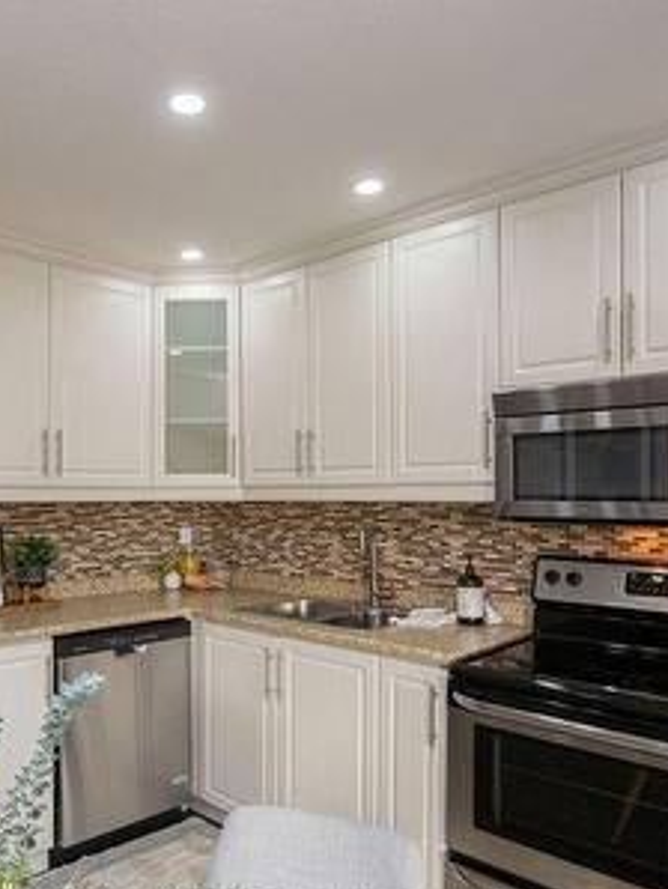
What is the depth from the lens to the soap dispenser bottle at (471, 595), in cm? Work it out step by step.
Edge pixels: (471, 556), (471, 625)
Actual size across the view: about 25.1 cm
Size in the image = 625 - 556 = 69 px
Focal length: about 740 px
Distance from the camera = focal length * actual size / size in the image = 740 * 25.1 / 69 = 269.2 cm
